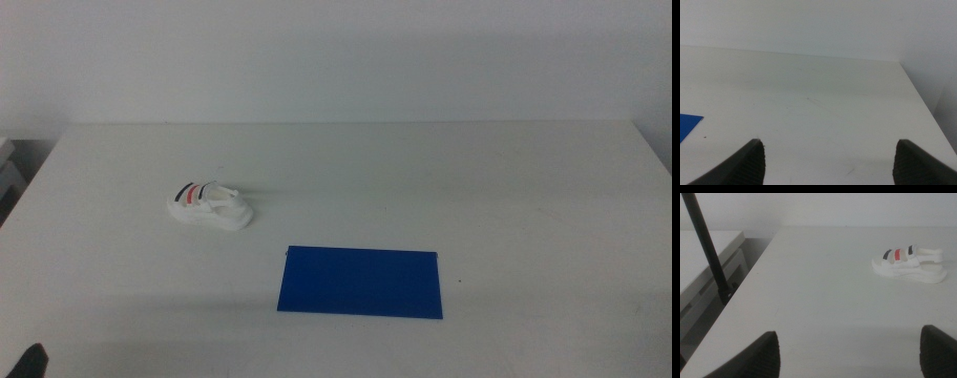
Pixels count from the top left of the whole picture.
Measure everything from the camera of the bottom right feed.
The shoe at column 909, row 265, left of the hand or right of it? right
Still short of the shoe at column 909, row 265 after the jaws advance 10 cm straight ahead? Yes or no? yes
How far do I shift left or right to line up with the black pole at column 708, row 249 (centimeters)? 24.4 cm left
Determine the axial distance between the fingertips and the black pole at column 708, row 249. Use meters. about 0.313 m
